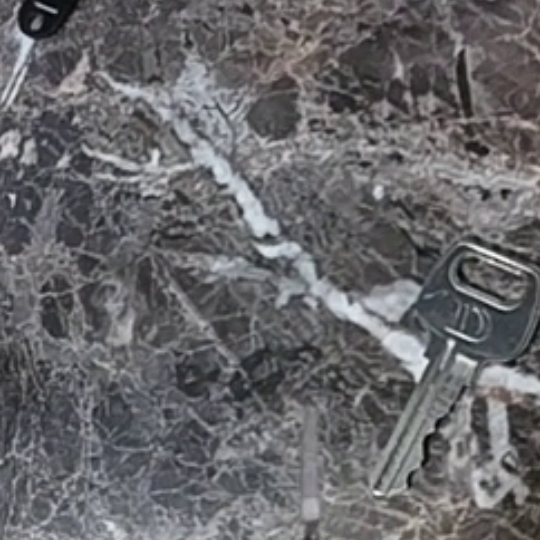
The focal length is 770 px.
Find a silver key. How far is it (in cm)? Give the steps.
Pixel: (476, 329)
Edges: (375, 492), (508, 257)
Size in pixels = sqrt((508 - 375)^2 + (492 - 257)^2) = 270 px
Real size ≈ 5.3 cm
Depth = focal length * real size / size in pixels = 770 * 5.3 / 270 = 15.1 cm
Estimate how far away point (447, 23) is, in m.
0.168
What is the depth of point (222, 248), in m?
0.183
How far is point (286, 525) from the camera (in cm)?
15.1
